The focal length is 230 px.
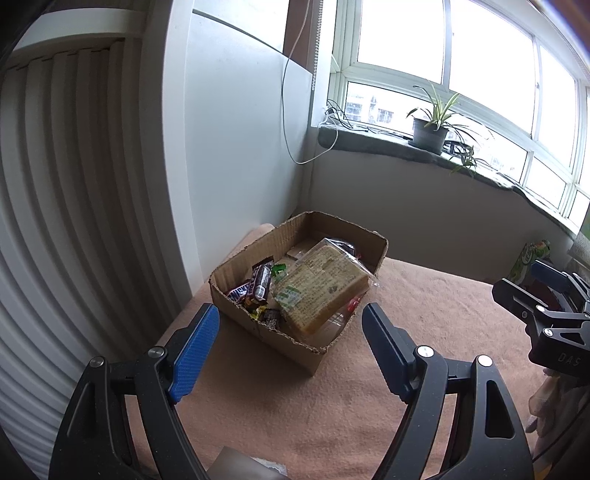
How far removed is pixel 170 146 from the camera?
0.197 metres

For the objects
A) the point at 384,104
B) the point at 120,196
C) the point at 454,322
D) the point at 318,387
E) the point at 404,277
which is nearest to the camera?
the point at 318,387

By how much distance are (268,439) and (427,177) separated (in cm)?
84.8

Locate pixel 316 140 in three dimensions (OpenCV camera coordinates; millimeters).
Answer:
(90, -374, 743)

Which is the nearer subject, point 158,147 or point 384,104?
point 158,147

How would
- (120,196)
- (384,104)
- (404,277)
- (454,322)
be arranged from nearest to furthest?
(120,196) → (454,322) → (404,277) → (384,104)

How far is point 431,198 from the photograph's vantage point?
711mm

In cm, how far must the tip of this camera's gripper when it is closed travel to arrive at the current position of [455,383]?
9.8

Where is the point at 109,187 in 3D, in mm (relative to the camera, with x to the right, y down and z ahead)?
(-254, -82, 236)

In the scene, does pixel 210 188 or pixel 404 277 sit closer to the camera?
pixel 210 188

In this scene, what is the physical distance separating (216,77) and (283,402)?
0.399 metres

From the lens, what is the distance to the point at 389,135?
0.943m

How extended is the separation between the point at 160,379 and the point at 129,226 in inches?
12.06

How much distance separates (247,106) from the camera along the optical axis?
33.2cm

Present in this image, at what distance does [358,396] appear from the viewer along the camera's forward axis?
0.678 ft

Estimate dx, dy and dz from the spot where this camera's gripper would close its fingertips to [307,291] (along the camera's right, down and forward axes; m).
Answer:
(0.021, 0.020, 0.139)

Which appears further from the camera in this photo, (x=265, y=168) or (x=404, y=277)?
(x=265, y=168)

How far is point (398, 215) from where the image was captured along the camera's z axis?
2.589ft

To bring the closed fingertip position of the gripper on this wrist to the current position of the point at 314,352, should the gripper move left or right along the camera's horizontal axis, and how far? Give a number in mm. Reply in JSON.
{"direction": "right", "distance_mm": 22}

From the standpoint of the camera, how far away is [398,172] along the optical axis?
2.333 feet

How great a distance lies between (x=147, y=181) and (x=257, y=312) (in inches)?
8.40

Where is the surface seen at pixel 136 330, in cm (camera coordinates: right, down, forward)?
(-29.9, 16.4, 34.3)

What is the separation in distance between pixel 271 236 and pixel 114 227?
253mm

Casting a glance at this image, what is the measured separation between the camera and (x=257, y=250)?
1.114 ft

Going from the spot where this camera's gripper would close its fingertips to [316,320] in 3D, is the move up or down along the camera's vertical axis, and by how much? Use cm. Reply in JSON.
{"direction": "down", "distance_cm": 5.2}

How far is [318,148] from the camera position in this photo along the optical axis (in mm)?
759

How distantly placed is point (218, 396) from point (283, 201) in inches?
22.89
